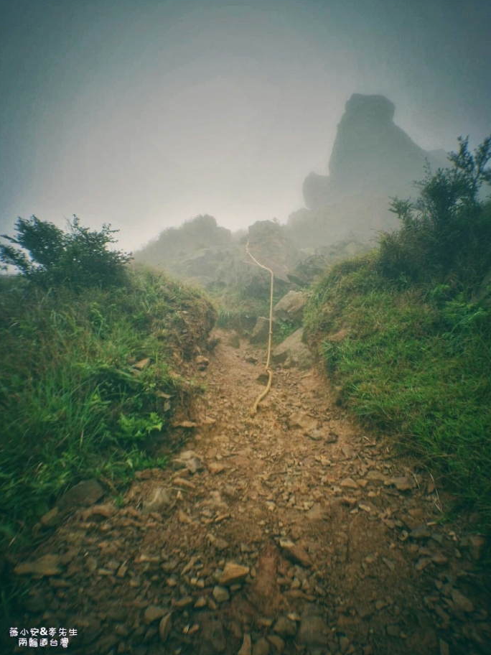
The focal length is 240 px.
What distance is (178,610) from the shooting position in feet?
6.37

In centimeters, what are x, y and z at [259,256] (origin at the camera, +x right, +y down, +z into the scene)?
(103, -527, 1746)

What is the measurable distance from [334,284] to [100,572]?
8164mm

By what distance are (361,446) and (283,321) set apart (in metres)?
5.53

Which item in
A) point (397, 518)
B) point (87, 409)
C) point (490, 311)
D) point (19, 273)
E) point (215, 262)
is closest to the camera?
point (397, 518)

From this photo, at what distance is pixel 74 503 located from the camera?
2.58 metres

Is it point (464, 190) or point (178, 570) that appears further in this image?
point (464, 190)

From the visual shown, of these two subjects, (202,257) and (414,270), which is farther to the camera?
(202,257)

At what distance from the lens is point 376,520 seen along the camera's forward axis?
2647 mm

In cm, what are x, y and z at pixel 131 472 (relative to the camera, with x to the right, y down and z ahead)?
(-149, 188, 305)

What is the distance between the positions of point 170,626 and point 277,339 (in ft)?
22.5

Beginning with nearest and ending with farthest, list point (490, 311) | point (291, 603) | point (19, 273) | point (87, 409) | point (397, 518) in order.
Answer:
point (291, 603) < point (397, 518) < point (87, 409) < point (490, 311) < point (19, 273)

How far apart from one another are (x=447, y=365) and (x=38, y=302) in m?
8.48

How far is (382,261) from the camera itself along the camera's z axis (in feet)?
23.8

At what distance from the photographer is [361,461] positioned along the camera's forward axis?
11.1ft

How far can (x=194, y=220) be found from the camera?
2606 cm

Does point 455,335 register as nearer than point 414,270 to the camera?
Yes

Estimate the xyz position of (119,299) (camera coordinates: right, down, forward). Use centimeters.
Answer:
(-330, -74, 617)

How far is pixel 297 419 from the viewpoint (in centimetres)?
449

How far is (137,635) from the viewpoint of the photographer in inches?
69.9

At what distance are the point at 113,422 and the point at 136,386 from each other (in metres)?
0.62

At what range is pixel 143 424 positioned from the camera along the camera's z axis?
352 cm

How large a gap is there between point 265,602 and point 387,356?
4244 millimetres
